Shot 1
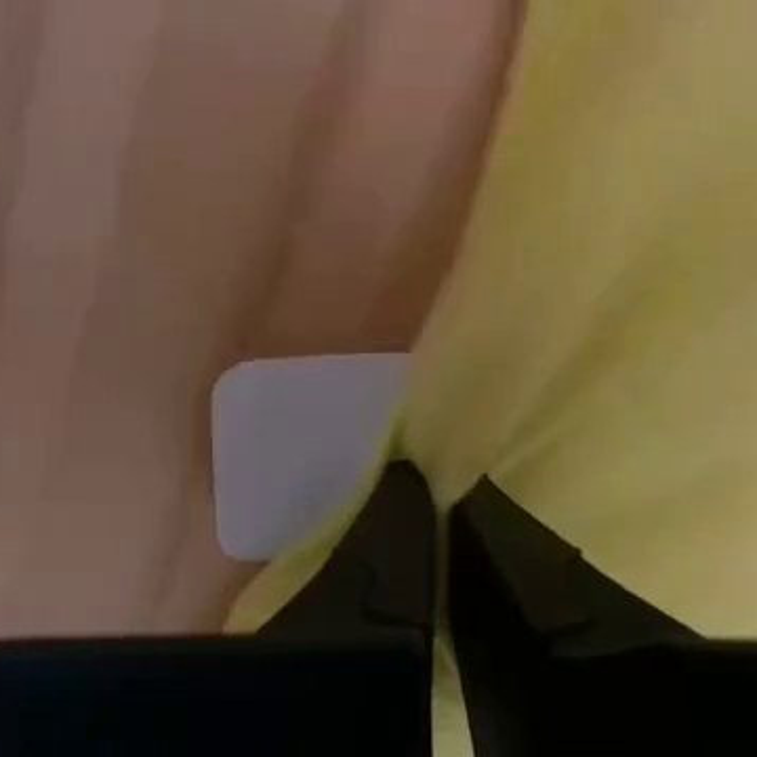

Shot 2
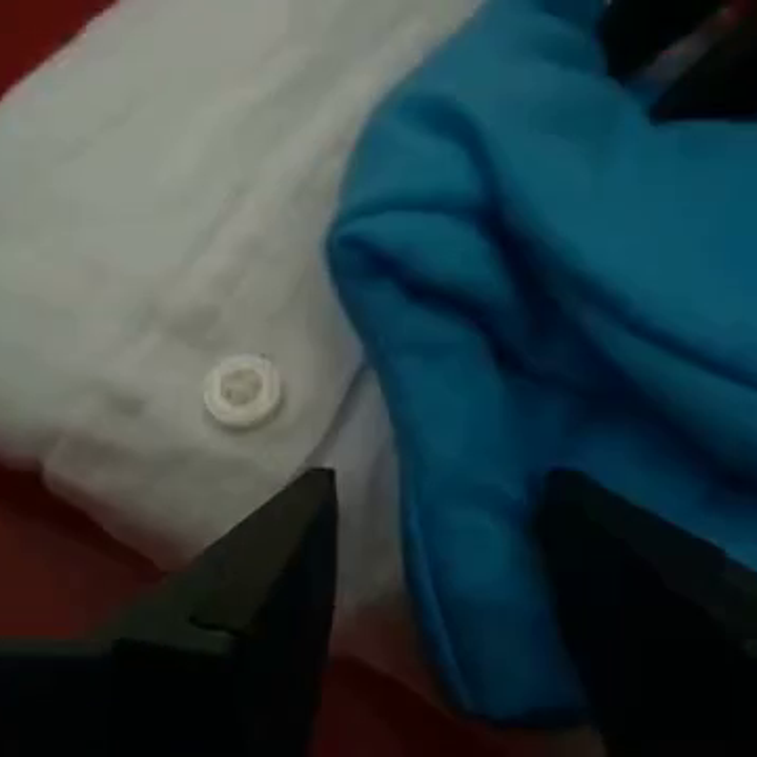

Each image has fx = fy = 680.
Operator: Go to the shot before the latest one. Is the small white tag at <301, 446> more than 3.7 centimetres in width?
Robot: no
